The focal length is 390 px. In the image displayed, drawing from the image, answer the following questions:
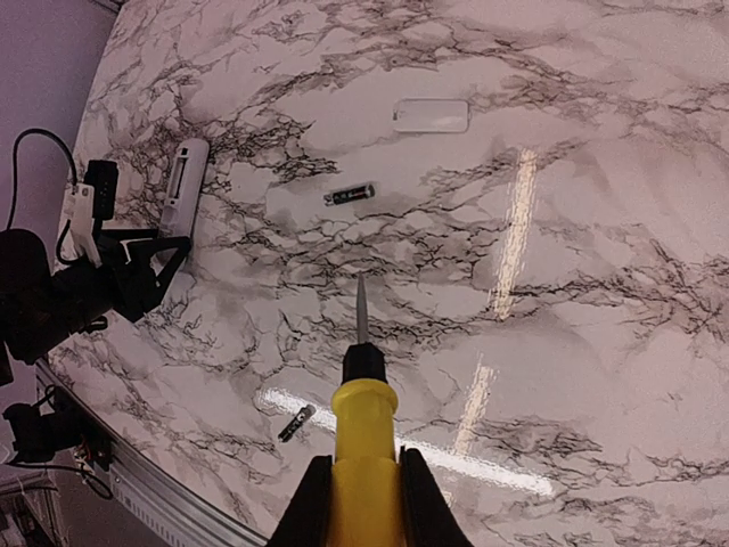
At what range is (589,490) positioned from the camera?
9.09 inches

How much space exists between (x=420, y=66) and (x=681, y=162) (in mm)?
225

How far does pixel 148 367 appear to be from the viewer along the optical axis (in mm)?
426

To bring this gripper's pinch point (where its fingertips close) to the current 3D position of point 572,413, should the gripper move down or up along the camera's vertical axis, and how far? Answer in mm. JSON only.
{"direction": "down", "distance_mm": 52}

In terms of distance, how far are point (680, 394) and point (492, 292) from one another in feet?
0.557

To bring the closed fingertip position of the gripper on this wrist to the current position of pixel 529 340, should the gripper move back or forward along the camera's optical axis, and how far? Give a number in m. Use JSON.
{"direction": "forward", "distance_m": 0.166}

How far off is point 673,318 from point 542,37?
0.787ft

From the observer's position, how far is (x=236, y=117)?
14.96 inches

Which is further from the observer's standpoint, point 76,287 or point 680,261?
point 76,287

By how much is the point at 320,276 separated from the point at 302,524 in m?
0.273

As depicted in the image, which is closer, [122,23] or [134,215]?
[134,215]

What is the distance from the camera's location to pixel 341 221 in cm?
32.4

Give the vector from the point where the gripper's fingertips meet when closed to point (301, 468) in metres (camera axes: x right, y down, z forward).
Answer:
(-0.053, 0.134, 0.239)

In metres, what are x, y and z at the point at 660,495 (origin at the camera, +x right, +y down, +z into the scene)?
(0.236, 0.174, 0.205)

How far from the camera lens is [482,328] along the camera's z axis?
27.4 centimetres

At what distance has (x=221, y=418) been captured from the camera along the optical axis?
1.226ft

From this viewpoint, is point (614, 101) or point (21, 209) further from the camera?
point (21, 209)

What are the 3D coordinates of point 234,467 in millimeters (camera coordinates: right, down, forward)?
(-128, 208, 367)

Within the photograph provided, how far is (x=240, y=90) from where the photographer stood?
14.96 inches

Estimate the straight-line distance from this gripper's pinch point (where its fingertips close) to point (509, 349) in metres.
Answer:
0.204

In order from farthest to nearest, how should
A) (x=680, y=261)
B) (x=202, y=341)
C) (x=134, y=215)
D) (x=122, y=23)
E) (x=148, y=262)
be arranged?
(x=122, y=23), (x=134, y=215), (x=202, y=341), (x=148, y=262), (x=680, y=261)

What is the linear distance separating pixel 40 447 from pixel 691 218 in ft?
2.581

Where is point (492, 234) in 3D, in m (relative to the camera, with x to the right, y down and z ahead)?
(0.100, -0.026, 0.274)

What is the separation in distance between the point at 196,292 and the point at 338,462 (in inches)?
13.75

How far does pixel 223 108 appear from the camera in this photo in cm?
38.9

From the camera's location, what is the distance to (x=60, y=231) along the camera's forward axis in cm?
55.7

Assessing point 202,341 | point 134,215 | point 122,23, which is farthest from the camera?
point 122,23
